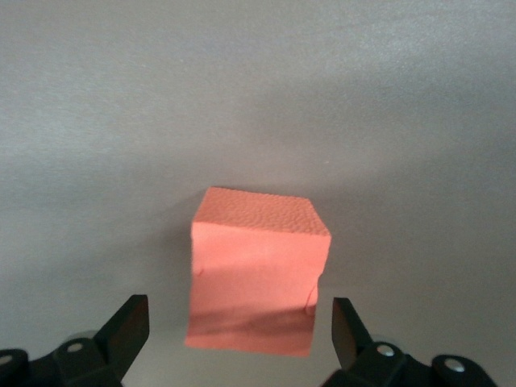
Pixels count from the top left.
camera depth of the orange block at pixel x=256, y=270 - 129 millimetres.
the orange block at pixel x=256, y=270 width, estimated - 53 millimetres.
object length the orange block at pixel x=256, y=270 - 78 millimetres.
